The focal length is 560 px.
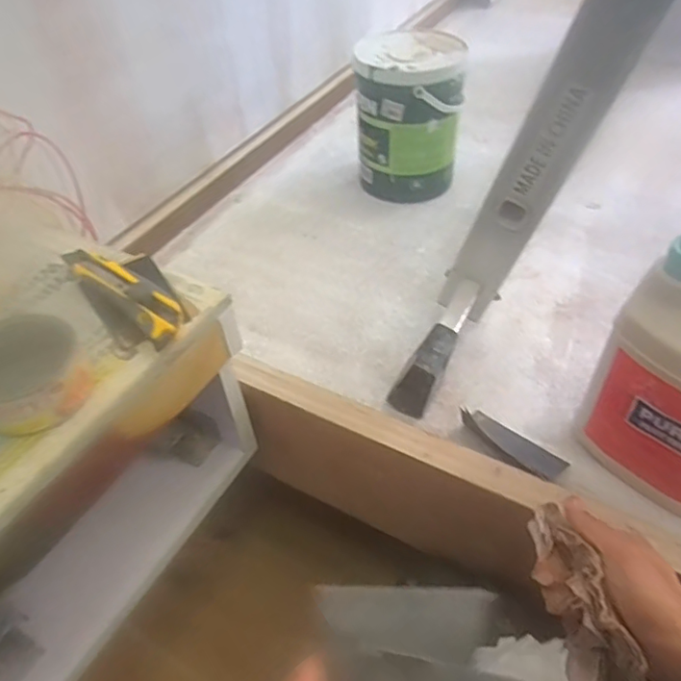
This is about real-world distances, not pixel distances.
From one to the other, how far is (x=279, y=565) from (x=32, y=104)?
0.747 m

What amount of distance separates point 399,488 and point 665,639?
0.289 metres

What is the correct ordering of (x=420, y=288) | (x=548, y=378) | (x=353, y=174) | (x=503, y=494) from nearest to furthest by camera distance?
(x=503, y=494)
(x=548, y=378)
(x=420, y=288)
(x=353, y=174)

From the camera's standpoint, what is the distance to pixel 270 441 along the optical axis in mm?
698

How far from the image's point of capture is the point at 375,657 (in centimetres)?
31.5

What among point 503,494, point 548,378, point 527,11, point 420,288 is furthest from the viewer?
point 527,11

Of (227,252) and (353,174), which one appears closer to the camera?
(227,252)

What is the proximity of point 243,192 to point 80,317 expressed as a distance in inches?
22.35

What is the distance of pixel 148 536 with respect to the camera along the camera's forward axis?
2.057 feet

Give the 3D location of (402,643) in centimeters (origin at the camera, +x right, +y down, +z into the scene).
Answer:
(3.6, 17.4, 32.2)

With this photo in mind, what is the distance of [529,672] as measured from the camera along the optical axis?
50.9 cm

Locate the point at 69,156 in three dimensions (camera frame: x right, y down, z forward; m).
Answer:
(-0.358, -0.244, 0.740)

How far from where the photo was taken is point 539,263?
2.697 ft

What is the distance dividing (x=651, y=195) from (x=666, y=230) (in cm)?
8.3

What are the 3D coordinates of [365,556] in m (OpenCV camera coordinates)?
(0.041, 0.360, 0.932)

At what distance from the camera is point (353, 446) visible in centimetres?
60.3

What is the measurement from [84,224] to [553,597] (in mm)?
571

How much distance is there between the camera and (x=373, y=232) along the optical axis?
2.932ft

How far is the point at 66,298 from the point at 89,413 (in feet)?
0.460

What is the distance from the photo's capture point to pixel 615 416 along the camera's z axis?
0.536m

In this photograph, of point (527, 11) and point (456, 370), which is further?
point (527, 11)

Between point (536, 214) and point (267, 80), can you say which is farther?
point (267, 80)

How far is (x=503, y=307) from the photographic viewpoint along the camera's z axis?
0.758 metres
